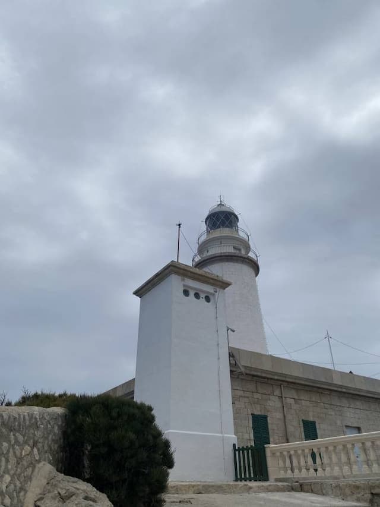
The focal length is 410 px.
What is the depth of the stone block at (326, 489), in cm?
740.6
